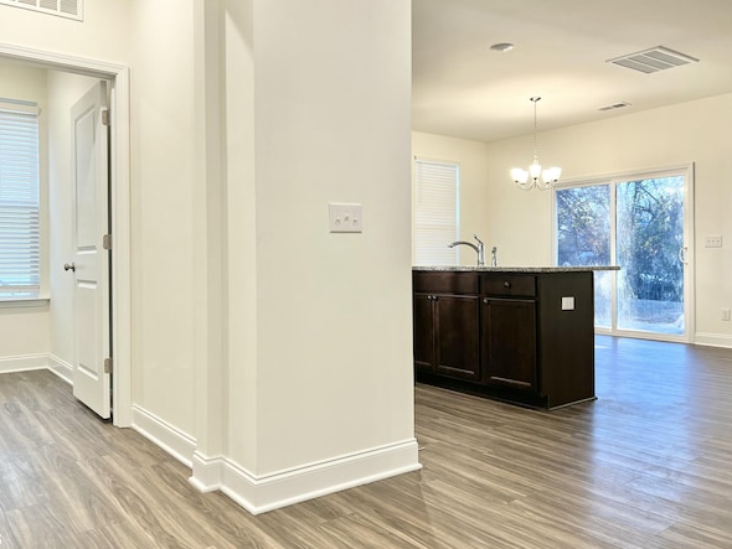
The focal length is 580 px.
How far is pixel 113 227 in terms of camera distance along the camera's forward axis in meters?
3.30

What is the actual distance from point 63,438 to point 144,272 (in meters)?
0.98

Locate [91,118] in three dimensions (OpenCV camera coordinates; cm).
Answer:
(-173, -99, 358)

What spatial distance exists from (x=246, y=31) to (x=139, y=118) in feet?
4.39

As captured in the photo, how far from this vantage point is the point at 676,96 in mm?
6267

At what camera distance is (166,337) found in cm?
292

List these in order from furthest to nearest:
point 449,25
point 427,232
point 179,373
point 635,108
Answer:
point 427,232 → point 635,108 → point 449,25 → point 179,373

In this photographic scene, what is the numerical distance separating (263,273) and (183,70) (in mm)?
1223

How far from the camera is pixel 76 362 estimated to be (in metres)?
3.90

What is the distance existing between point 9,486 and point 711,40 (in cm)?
558

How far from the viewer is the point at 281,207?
218cm

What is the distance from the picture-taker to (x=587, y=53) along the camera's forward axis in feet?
16.2

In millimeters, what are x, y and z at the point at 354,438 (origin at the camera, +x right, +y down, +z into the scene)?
(-50, 684, 2409)

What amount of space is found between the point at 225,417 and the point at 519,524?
47.1 inches

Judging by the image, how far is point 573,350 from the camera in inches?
148

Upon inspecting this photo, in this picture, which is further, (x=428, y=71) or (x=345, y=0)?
(x=428, y=71)

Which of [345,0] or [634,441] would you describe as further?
[634,441]

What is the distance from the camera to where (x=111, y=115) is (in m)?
3.34

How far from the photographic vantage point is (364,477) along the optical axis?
2415 mm

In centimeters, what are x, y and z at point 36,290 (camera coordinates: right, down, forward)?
(-302, 15, 521)

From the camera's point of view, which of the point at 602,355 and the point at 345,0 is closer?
the point at 345,0

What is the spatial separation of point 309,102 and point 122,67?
1654 mm

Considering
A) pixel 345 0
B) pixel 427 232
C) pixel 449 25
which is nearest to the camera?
pixel 345 0
